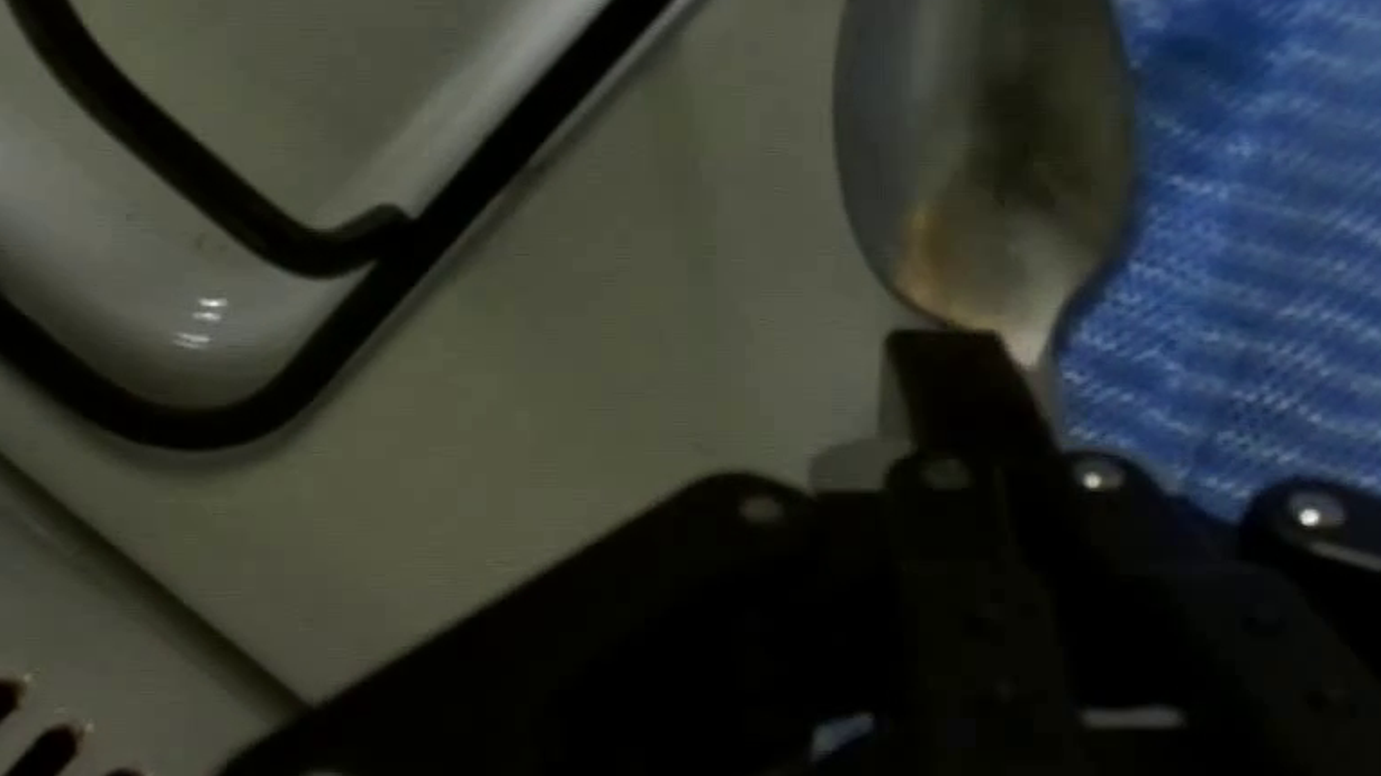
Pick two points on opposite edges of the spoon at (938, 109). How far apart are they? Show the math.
True size ≈ 3.9 cm
Endpoints: (832, 109), (1135, 109)
Size in pixels = 1135 − 832 = 303 px
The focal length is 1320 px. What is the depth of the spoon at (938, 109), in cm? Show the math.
Distance from the camera = focal length × true size / size in pixels = 1320 × 3.9 / 303 = 17.0 cm
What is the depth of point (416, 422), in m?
0.207
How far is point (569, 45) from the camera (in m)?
0.191
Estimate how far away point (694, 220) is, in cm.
19.4
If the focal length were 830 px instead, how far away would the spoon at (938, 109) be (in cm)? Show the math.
Distance from the camera = focal length × true size / size in pixels = 830 × 3.9 / 303 = 10.7 cm
